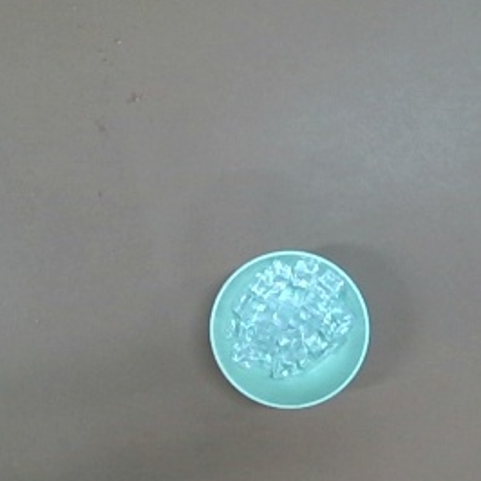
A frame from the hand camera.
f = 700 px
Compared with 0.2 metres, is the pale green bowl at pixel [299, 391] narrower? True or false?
True

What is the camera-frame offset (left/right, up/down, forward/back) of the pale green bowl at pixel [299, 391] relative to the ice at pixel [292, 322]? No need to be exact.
0.01 metres to the right, then 0.06 metres down, then 0.00 metres back

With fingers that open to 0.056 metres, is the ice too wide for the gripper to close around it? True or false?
True

